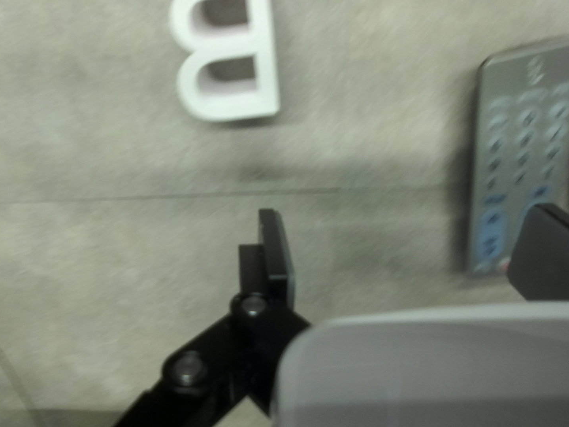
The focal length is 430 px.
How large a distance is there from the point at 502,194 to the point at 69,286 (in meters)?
0.323

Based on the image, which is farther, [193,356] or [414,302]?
[414,302]

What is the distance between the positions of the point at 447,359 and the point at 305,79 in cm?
20.0

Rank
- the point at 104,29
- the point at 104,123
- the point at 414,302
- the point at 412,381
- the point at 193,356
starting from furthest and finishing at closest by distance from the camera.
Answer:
the point at 414,302
the point at 104,123
the point at 104,29
the point at 193,356
the point at 412,381

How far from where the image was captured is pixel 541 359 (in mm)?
75

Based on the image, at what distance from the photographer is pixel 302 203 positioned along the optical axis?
29.2 cm

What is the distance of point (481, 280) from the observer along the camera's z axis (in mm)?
327

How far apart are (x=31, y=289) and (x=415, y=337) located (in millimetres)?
357

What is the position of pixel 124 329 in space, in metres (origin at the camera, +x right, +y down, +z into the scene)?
(-0.143, 0.103, 0.367)

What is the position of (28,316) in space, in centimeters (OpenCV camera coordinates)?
(-22.9, 9.2, 36.0)

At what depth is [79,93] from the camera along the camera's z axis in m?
0.250

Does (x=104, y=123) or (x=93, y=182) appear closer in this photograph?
(x=104, y=123)

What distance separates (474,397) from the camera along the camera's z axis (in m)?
0.069

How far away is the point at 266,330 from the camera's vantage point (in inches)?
3.87

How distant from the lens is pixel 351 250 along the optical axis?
1.028ft

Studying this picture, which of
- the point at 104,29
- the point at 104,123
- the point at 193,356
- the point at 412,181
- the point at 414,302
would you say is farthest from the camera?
the point at 414,302

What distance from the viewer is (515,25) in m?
0.231

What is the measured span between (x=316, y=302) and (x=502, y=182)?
159 mm

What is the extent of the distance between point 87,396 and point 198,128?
1.084 ft

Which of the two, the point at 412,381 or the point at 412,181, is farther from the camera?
the point at 412,181

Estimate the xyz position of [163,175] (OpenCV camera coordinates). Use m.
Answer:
(-0.082, -0.025, 0.281)

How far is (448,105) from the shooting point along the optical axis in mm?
255
